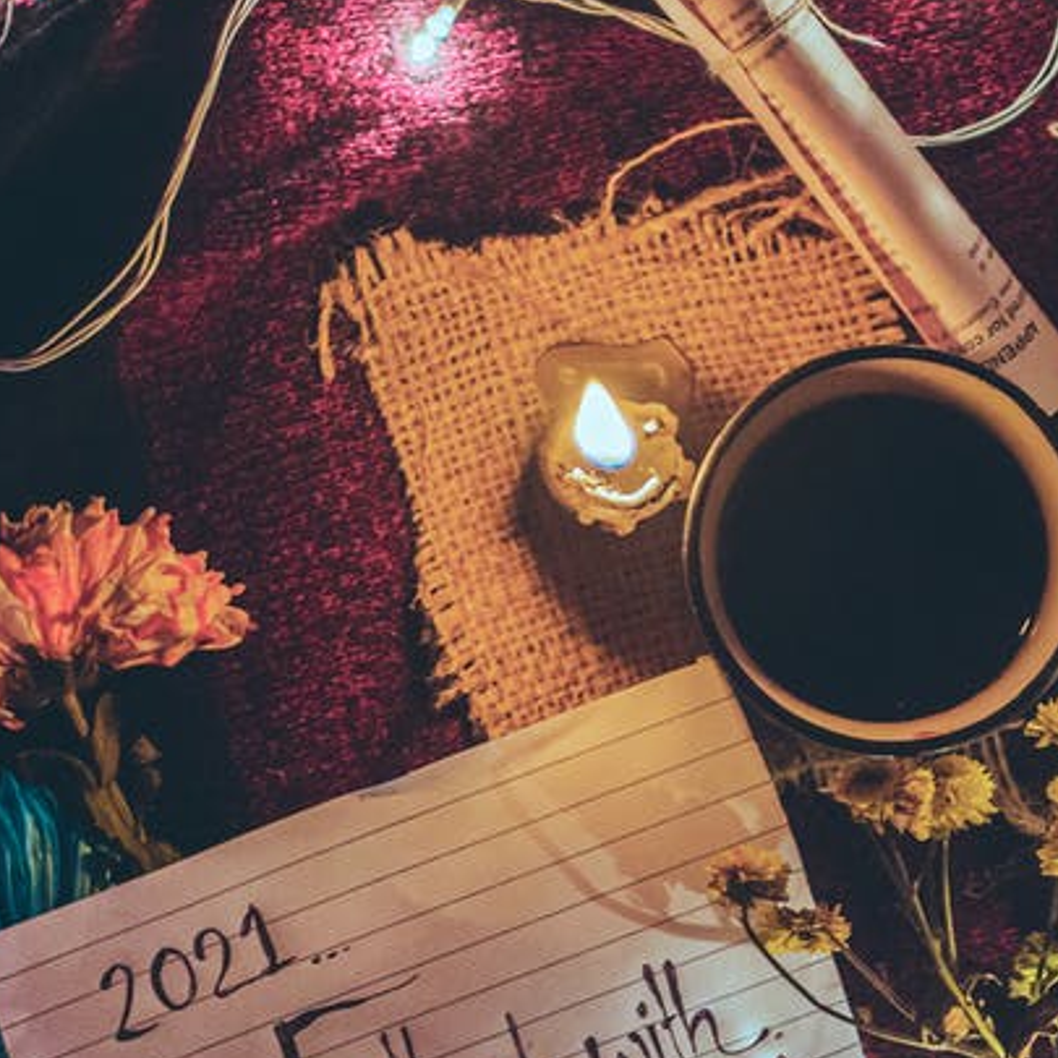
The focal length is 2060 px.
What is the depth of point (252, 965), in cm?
43.8
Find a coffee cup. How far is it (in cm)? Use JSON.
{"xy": [886, 549], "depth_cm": 41.7}
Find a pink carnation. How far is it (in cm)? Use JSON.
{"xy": [58, 612], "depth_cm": 42.9}
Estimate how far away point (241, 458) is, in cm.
45.4
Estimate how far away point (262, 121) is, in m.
0.456
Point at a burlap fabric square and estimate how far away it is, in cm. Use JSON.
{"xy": [489, 414], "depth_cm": 45.4}
